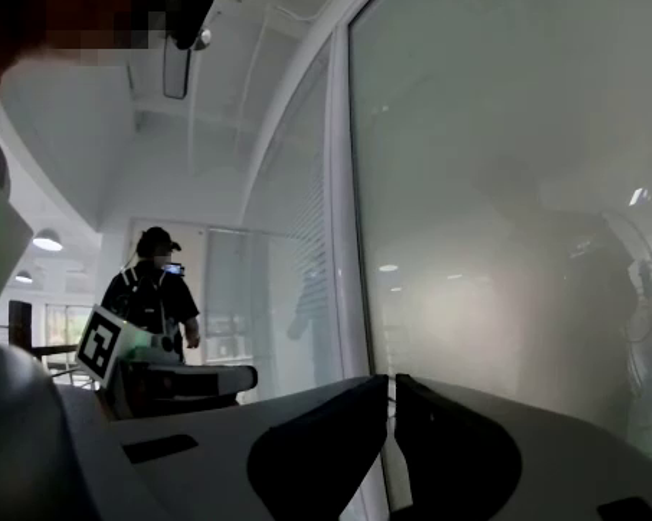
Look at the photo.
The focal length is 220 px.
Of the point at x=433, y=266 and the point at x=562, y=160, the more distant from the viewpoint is the point at x=433, y=266.
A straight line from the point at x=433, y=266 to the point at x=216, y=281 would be 254.9 cm long.
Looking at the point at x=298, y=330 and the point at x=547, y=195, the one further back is the point at x=298, y=330.
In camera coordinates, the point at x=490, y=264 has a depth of 19.2 cm.
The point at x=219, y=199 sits 258.0 cm from the camera.
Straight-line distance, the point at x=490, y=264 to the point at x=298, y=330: 57.5 cm.
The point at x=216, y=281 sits 240.4 cm from the camera.
